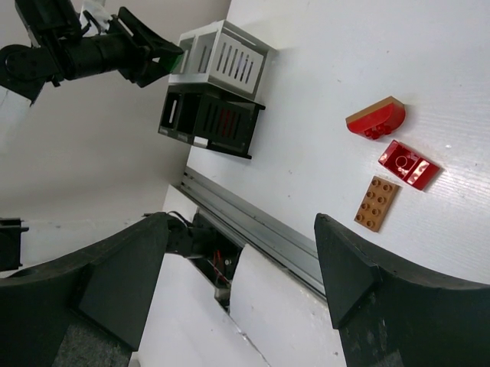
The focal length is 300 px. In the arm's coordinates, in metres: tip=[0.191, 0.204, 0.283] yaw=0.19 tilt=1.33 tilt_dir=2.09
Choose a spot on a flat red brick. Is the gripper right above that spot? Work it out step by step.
Flat red brick: pixel (407, 164)
Spot straight below the gripper: (451, 247)
Gap right in the image ≈ -0.020 m
Gap up in the image ≈ 0.090 m
Image right, in the arm's axes = (cos(yaw), sin(yaw)) = (cos(0.19), sin(0.19)) = (0.982, 0.189)
Image up, in the arm's axes = (-sin(yaw), cos(yaw)) = (-0.189, 0.982)
Move = gap right × image right + gap up × image up = -0.020 × (0.982, 0.189) + 0.090 × (-0.189, 0.982) = (-0.037, 0.085) m
Target = tip + move = (0.191, 0.204) + (-0.037, 0.085) = (0.154, 0.289) m
Distance to move = √((-0.037)² + 0.085²) = 0.093 m
Lined up (within 0.02 m)? 0.093 ≥ 0.02, so no
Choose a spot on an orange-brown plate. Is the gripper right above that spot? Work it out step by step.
Orange-brown plate: pixel (377, 202)
Spot straight below the gripper: (451, 247)
Gap right in the image ≈ -0.066 m
Gap up in the image ≈ 0.056 m
Image right, in the arm's axes = (cos(yaw), sin(yaw)) = (cos(0.19), sin(0.19)) = (0.982, 0.189)
Image up, in the arm's axes = (-sin(yaw), cos(yaw)) = (-0.189, 0.982)
Move = gap right × image right + gap up × image up = -0.066 × (0.982, 0.189) + 0.056 × (-0.189, 0.982) = (-0.075, 0.043) m
Target = tip + move = (0.191, 0.204) + (-0.075, 0.043) = (0.116, 0.247) m
Distance to move = √((-0.075)² + 0.043²) = 0.086 m
Lined up (within 0.02 m)? 0.086 ≥ 0.02, so no
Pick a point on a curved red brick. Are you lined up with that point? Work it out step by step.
Curved red brick: pixel (375, 120)
Spot straight below the gripper: (451, 247)
Gap right in the image ≈ -0.043 m
Gap up in the image ≈ 0.150 m
Image right, in the arm's axes = (cos(yaw), sin(yaw)) = (cos(0.19), sin(0.19)) = (0.982, 0.189)
Image up, in the arm's axes = (-sin(yaw), cos(yaw)) = (-0.189, 0.982)
Move = gap right × image right + gap up × image up = -0.043 × (0.982, 0.189) + 0.150 × (-0.189, 0.982) = (-0.071, 0.139) m
Target = tip + move = (0.191, 0.204) + (-0.071, 0.139) = (0.120, 0.343) m
Distance to move = √((-0.071)² + 0.139²) = 0.156 m
Lined up (within 0.02 m)? 0.156 ≥ 0.02, so no
